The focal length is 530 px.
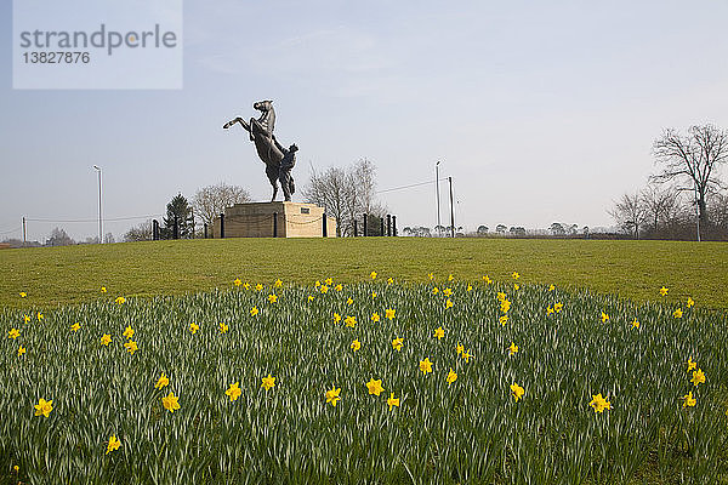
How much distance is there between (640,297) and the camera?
8898mm

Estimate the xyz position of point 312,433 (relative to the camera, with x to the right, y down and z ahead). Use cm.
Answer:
(-26, 96, 267)

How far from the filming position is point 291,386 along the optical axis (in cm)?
344

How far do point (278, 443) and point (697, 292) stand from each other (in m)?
9.33

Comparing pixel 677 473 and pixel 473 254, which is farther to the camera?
pixel 473 254

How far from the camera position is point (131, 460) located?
2521mm

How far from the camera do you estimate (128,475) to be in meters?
2.48

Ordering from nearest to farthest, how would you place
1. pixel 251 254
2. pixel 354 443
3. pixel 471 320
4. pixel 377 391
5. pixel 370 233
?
pixel 354 443 < pixel 377 391 < pixel 471 320 < pixel 251 254 < pixel 370 233

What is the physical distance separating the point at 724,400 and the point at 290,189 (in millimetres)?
25707

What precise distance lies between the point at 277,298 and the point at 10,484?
15.6 ft

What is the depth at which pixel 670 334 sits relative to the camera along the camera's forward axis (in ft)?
17.2

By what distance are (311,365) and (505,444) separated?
5.66ft

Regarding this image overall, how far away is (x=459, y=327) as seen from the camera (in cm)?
530

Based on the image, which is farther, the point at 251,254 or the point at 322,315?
the point at 251,254

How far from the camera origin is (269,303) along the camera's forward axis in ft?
22.8

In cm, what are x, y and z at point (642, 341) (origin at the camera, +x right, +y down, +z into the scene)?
(256, 91, 488)

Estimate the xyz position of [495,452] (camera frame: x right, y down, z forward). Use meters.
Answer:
(0.63, 1.01, 2.55)

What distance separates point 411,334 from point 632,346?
6.32 feet

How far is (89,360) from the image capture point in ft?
13.7

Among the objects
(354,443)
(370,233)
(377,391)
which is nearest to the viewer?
(354,443)

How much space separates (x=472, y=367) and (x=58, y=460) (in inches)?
106

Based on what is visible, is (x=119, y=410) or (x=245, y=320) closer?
(x=119, y=410)

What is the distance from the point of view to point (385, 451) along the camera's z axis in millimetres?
2521
